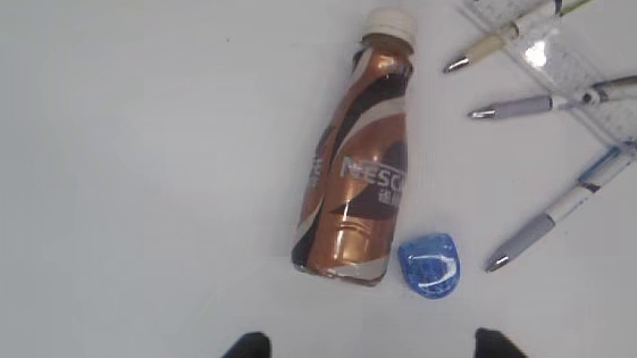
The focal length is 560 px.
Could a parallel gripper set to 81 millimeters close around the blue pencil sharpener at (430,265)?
Yep
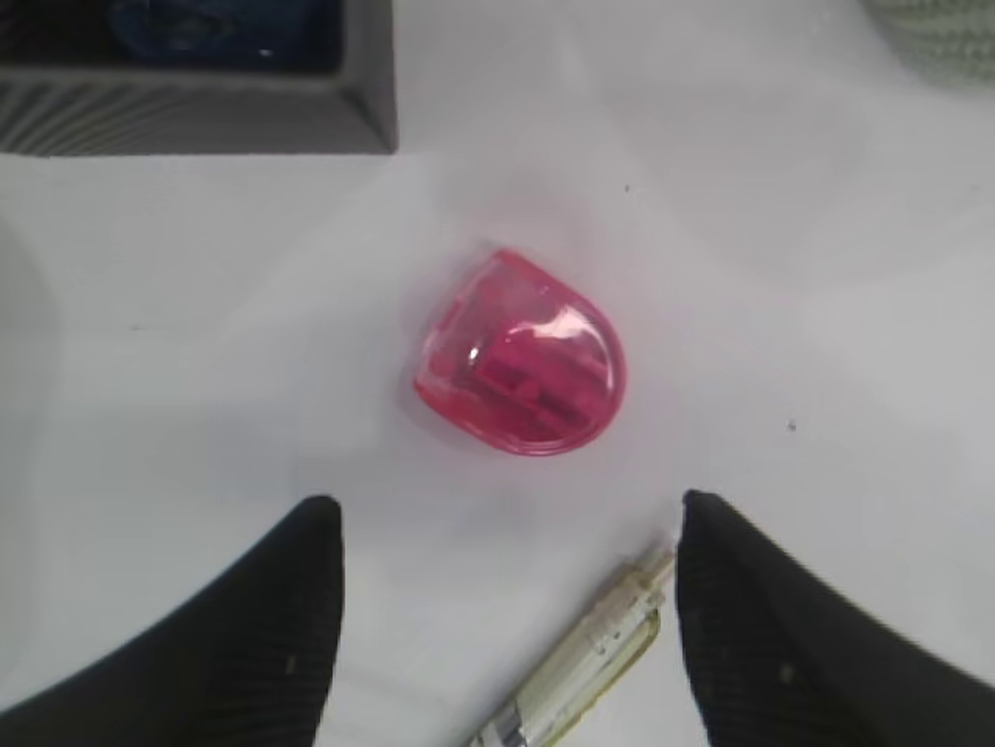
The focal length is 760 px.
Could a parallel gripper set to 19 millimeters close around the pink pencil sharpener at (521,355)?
Nope
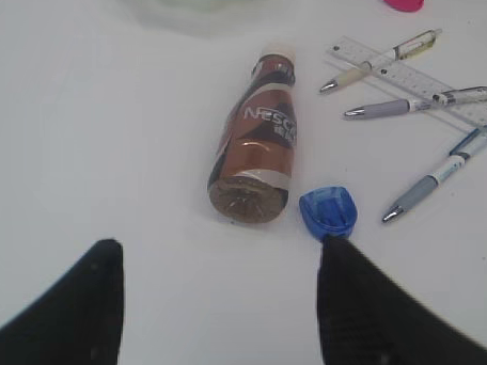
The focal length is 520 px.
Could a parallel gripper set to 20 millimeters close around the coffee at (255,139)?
Nope
